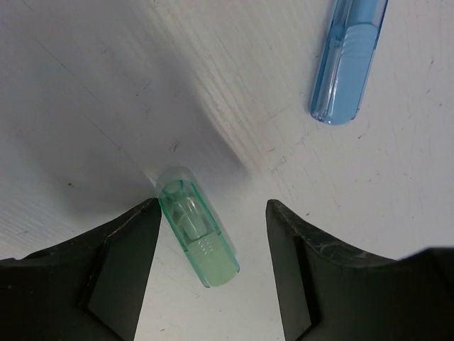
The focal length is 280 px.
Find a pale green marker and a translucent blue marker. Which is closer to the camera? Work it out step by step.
Pale green marker: pixel (196, 229), depth ≈ 15.5 cm
Translucent blue marker: pixel (355, 26), depth ≈ 12.5 cm
Depths: 12.5 < 15.5
Answer: translucent blue marker
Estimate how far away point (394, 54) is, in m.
0.15
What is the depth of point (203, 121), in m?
0.14
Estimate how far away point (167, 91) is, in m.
0.12
